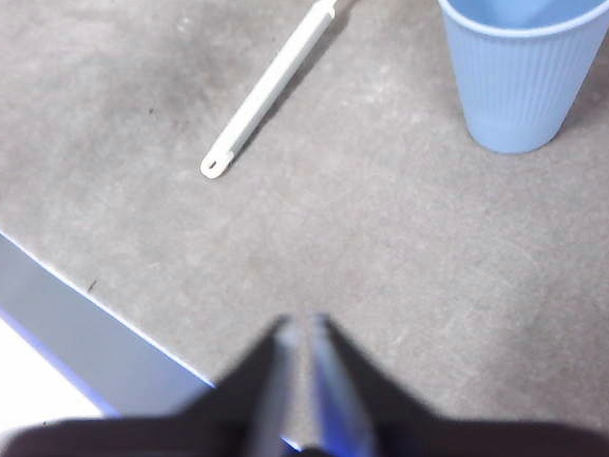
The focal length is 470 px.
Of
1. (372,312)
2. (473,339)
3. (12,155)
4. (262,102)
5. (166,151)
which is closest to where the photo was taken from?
(473,339)

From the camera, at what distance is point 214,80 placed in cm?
40.8

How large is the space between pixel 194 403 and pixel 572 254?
248 mm

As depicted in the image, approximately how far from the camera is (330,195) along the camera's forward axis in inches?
12.76

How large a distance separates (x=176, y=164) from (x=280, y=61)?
0.115 metres

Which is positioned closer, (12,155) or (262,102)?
(262,102)

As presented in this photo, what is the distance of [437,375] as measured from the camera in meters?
0.255

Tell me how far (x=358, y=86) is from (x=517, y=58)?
15.3cm

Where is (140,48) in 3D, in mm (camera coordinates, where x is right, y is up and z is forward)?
(-156, 172, 458)

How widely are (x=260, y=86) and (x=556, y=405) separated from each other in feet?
0.942

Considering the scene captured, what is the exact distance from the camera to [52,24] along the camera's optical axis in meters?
0.525

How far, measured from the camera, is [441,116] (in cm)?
32.4

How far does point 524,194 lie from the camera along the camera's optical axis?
0.930 ft

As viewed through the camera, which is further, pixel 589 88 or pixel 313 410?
pixel 589 88

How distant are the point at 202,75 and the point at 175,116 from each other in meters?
0.045

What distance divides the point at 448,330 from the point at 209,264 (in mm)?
163

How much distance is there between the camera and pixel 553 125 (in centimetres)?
26.8

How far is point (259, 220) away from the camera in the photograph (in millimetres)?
333

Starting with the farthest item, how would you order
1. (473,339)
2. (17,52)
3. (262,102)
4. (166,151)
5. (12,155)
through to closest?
(17,52), (12,155), (166,151), (262,102), (473,339)

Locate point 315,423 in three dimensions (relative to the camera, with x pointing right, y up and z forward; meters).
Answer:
(0.006, -0.107, 0.261)

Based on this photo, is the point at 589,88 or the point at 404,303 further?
the point at 589,88

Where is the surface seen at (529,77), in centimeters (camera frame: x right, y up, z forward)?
(10.7, 7.2, 22.9)

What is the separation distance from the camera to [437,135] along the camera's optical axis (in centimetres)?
31.9
